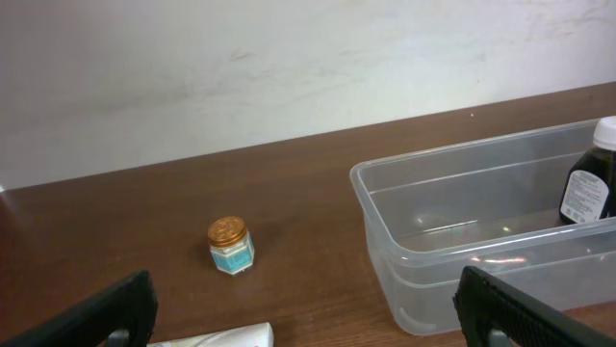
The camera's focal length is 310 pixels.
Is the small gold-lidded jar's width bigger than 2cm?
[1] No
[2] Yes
2
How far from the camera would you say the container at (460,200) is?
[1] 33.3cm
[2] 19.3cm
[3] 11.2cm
1
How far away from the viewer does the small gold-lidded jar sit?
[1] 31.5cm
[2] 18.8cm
1
